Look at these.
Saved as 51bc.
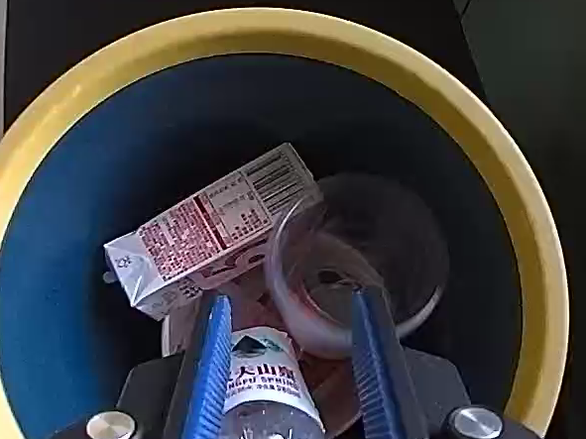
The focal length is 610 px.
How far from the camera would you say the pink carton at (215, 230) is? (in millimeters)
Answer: 302 mm
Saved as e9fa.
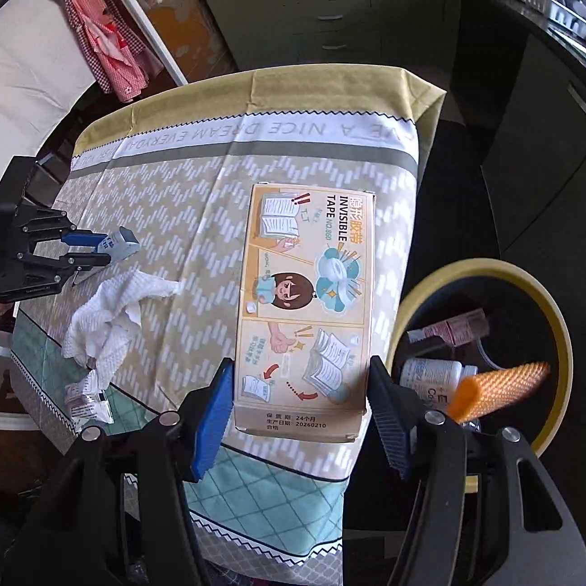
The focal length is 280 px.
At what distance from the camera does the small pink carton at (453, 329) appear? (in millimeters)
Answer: 304 mm
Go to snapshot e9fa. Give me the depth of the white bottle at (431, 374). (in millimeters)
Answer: 257 mm
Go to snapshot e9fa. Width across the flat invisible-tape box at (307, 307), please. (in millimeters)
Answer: 58 mm
